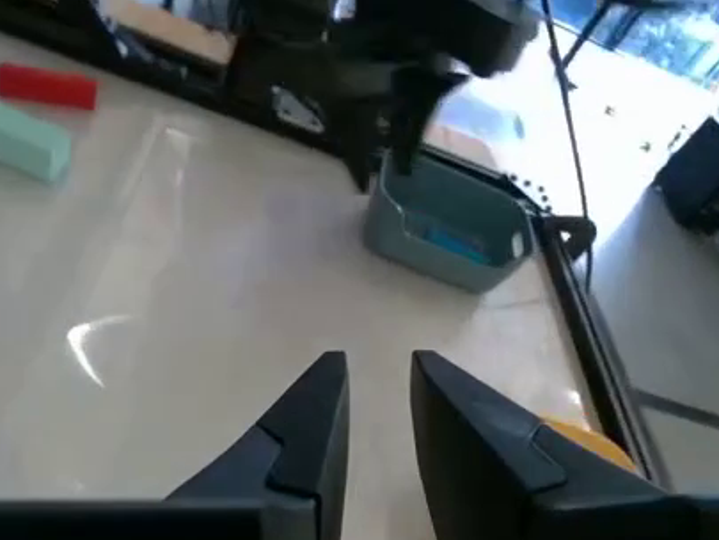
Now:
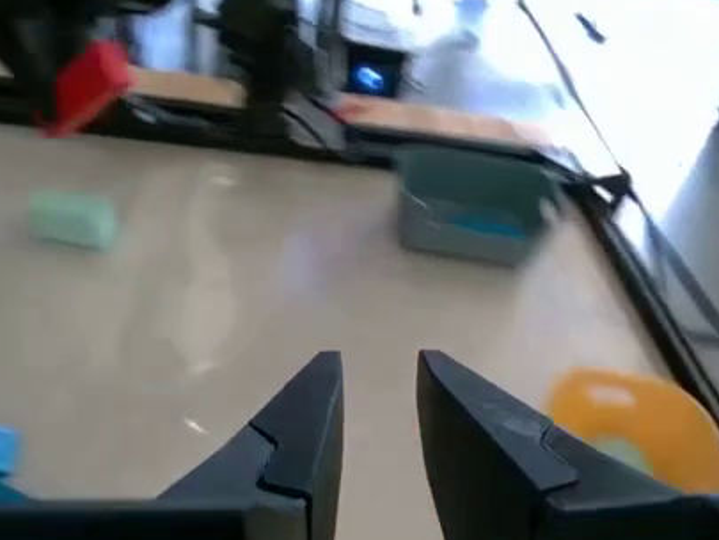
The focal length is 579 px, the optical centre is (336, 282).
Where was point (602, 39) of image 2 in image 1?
[572, 87]
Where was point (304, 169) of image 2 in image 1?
[279, 145]
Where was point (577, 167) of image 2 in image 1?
[543, 203]
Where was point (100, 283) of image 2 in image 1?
[38, 219]
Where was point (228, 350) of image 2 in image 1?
[169, 321]
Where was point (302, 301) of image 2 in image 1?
[256, 283]
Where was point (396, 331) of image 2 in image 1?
[348, 333]
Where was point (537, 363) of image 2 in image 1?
hidden
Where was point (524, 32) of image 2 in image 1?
hidden
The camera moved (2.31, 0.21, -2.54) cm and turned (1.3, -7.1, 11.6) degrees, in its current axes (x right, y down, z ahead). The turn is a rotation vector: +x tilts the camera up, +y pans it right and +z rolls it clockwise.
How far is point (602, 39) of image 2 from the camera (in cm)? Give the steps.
Same point in image 1: (572, 87)
Lens distortion: small
Corrected for the turn = (572, 87) rotated by (-1.3, 7.1, -11.6) degrees = (611, 38)
Parallax in x = 611 - 602 = 9 px, too small to triangulate
Depth ≈ 390.8 cm
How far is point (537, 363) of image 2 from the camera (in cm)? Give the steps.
Same point in image 1: hidden, so can't triangulate
Depth ≈ 45.4 cm
